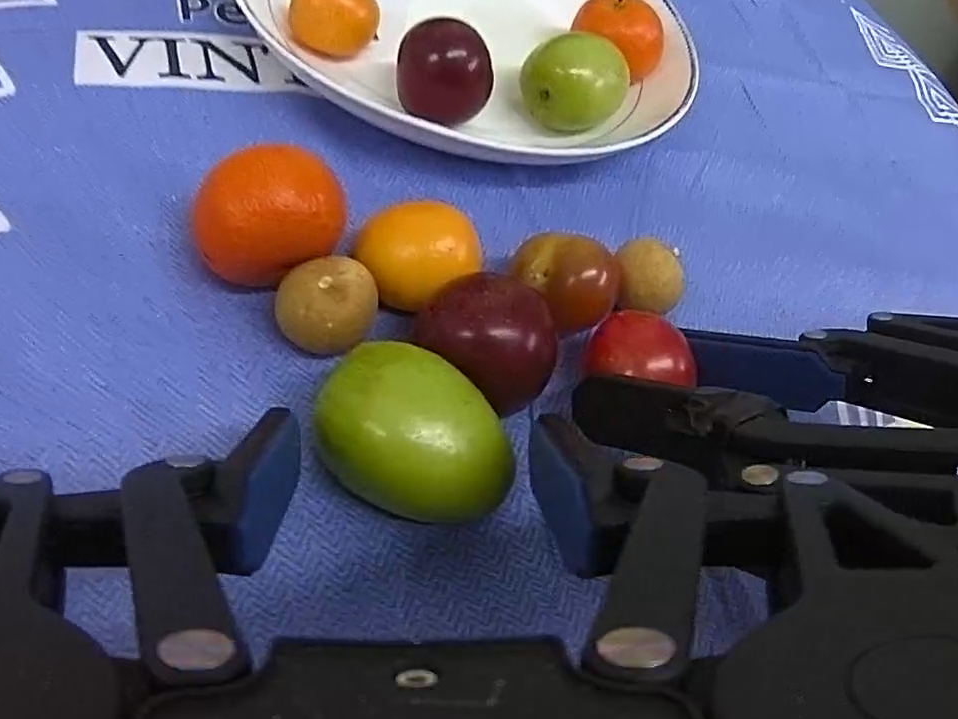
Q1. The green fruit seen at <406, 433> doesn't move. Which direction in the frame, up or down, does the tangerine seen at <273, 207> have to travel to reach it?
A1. down

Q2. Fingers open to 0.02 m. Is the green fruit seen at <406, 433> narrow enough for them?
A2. No.

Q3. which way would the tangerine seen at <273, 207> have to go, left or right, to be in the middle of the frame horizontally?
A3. right

